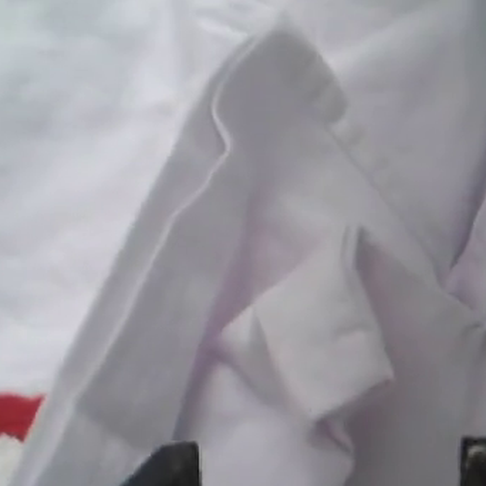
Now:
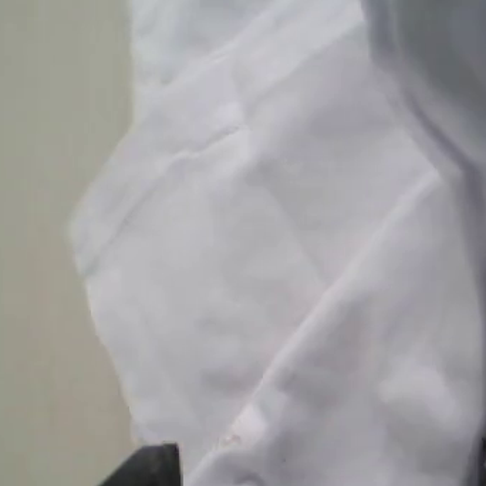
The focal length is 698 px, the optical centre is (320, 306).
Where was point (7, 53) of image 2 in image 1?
out of view
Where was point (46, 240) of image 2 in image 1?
out of view
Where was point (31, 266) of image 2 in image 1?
out of view
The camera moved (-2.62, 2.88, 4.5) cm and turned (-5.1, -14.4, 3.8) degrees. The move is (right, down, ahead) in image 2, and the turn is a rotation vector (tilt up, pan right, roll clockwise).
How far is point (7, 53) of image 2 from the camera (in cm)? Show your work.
Same point in image 1: out of view, so can't triangulate
Depth by eye ≈ 26.5 cm
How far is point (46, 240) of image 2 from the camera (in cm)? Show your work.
Same point in image 1: out of view, so can't triangulate
Depth by eye ≈ 26.7 cm
